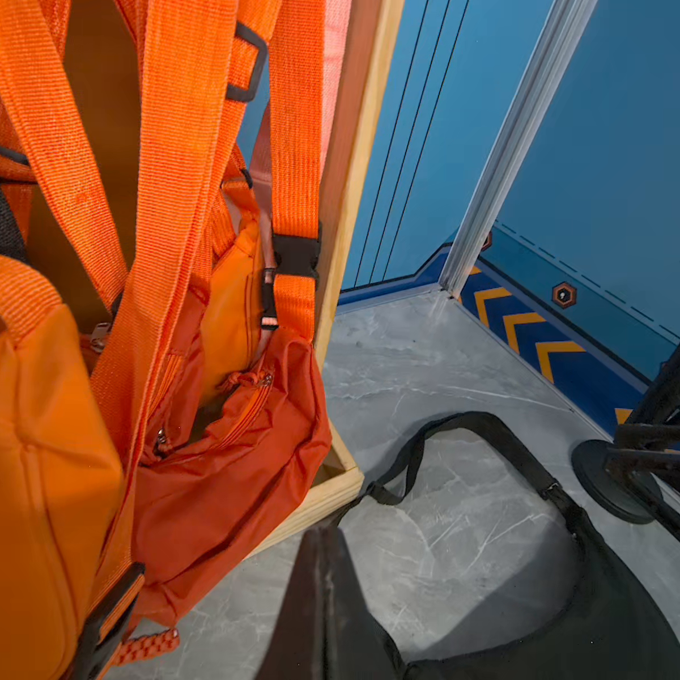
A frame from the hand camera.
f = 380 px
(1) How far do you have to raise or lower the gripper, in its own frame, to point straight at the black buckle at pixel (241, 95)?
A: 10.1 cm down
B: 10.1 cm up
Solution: B: 10.1 cm up
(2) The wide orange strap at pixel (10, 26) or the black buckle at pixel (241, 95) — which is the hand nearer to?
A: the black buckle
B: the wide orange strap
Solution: A: the black buckle
